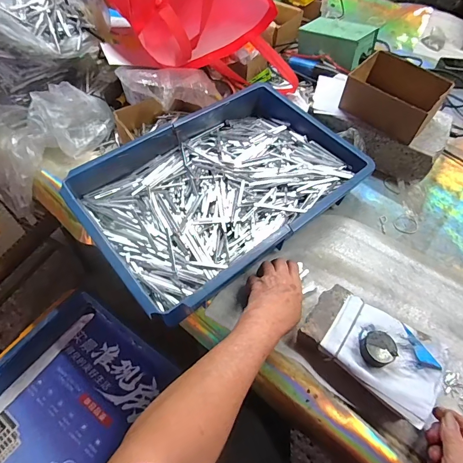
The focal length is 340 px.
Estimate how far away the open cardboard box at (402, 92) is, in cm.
63.0
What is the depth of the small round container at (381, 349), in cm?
42.5
